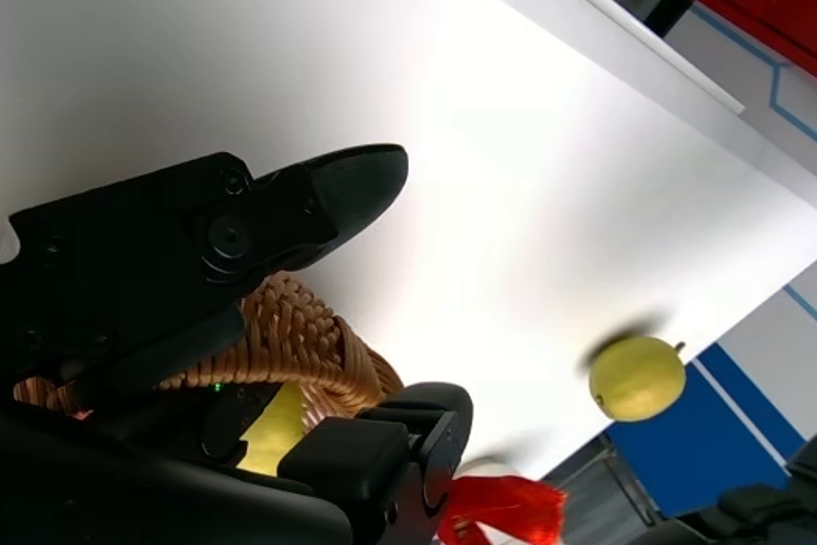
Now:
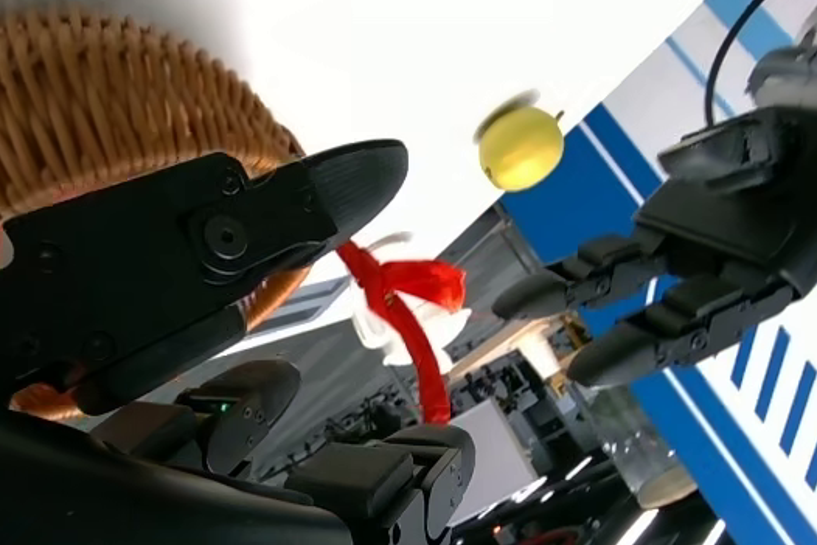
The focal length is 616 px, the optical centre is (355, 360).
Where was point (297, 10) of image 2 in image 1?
[414, 226]
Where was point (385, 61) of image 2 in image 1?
[498, 281]
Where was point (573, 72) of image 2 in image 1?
[693, 308]
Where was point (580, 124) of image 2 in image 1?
[695, 363]
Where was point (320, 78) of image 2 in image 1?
[430, 291]
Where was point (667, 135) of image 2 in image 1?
[794, 380]
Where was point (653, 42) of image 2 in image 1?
[779, 286]
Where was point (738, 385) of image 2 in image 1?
out of view
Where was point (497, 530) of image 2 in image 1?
out of view
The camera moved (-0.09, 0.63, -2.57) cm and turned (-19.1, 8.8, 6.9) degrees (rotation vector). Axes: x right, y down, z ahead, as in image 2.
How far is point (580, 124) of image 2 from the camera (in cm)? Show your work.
In image 1: (695, 363)
Lens distortion: small
Without the rotation = (695, 363) rotated by (19.1, -8.8, -6.9) degrees = (583, 121)
Shift in x = 583 - 580 = 3 px, too small to triangulate
Depth ≈ 118.7 cm
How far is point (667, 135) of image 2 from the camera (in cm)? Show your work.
In image 1: (794, 380)
Lens distortion: small
Without the rotation = (794, 380) rotated by (19.1, -8.8, -6.9) degrees = (671, 130)
Shift in y = 130 - 135 = -5 px, too small to triangulate
Depth ≈ 107.0 cm
